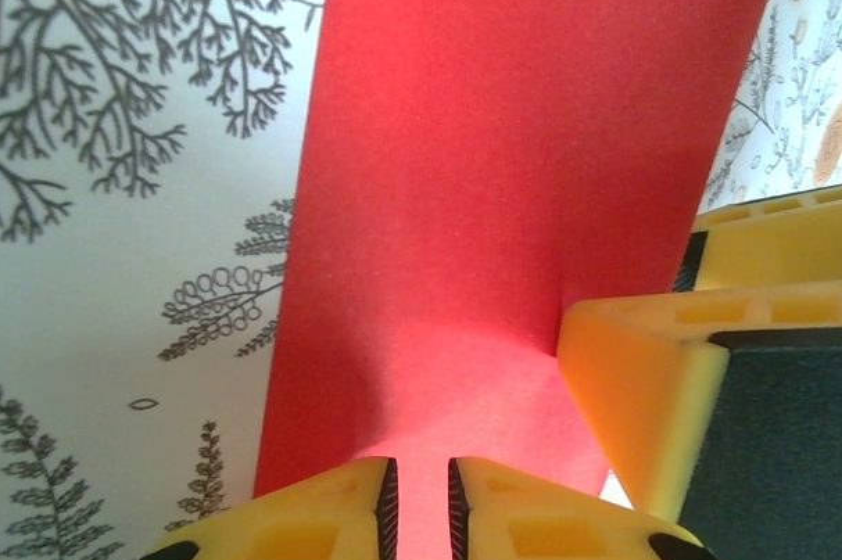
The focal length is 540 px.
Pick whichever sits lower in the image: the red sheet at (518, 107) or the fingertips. the fingertips
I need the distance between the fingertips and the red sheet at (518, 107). 66 millimeters
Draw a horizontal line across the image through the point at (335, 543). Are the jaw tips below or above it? above
